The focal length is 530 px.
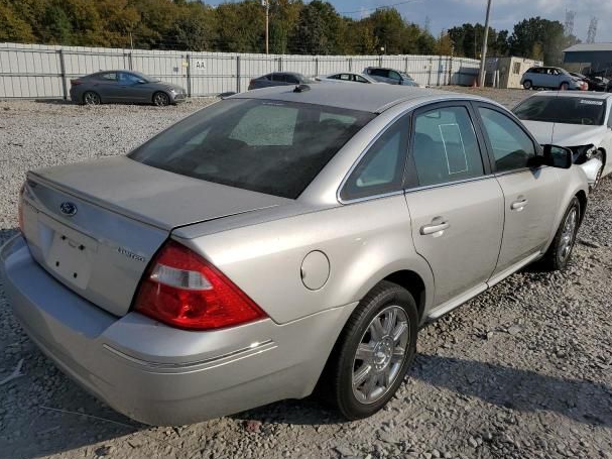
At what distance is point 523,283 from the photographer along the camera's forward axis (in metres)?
4.61

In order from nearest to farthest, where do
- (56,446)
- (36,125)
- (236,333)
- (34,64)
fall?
(236,333)
(56,446)
(36,125)
(34,64)

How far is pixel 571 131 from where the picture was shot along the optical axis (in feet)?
26.0

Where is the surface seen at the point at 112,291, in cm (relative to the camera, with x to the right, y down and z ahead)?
(-77, 25, 212)

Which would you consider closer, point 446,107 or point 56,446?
point 56,446

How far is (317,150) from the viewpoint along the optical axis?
8.78 ft

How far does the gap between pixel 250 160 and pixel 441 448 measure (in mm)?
1691

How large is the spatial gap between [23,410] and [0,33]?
182ft

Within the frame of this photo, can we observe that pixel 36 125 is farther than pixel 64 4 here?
No

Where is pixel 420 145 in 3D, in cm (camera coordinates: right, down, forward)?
(65, -47, 300)

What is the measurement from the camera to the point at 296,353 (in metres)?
2.24

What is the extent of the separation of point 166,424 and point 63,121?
46.0ft

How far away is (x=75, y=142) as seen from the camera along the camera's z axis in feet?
34.1

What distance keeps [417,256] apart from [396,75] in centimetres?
2673

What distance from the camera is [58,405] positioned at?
271cm

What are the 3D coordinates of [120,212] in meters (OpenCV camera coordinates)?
(-0.75, -0.07, 2.16)

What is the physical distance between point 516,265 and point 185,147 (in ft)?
8.47

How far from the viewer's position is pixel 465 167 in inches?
130

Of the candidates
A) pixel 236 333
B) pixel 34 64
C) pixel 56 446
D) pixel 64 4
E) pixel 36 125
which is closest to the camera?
pixel 236 333

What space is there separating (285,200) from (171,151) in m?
1.01

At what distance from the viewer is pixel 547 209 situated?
4.14 meters

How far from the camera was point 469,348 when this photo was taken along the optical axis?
3.49m

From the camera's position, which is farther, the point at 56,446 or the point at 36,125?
the point at 36,125
